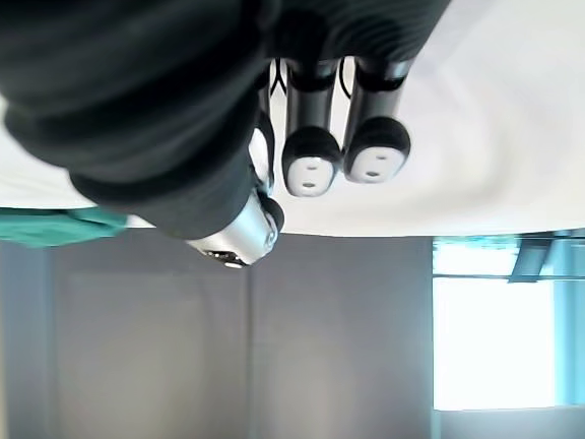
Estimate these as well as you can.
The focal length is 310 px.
Please tell me the depth of the spot at pixel [375, 51] as seen from the camera. Report lengths in meters. Answer in a sentence.
Answer: That's 0.085 m.
The spot at pixel [398, 68] or the spot at pixel [573, 84]: which one is farther away from the camera? Answer in a sentence.
Answer: The spot at pixel [573, 84] is more distant.
What's the camera depth reading for the spot at pixel [396, 11]? Report lengths in meters. Tell me briefly.
Answer: Maybe 0.073 m.
How far into the scene is the spot at pixel [461, 83], counting from the camera? Report lengths in meters. Tell me briefly.
Answer: 0.218 m.
What's the z-distance of the spot at pixel [145, 203] from the camera? Report lengths in meters. Answer in a sentence.
Answer: I'd estimate 0.068 m.
depth from camera for the spot at pixel [399, 426]
Report lengths in meters. Tell me briefly.
Answer: Maybe 1.737 m.
Distance from the spot at pixel [375, 51] to the spot at pixel [398, 68]? Report lengths in meters. Tell me briefly.
Answer: 0.015 m or so.
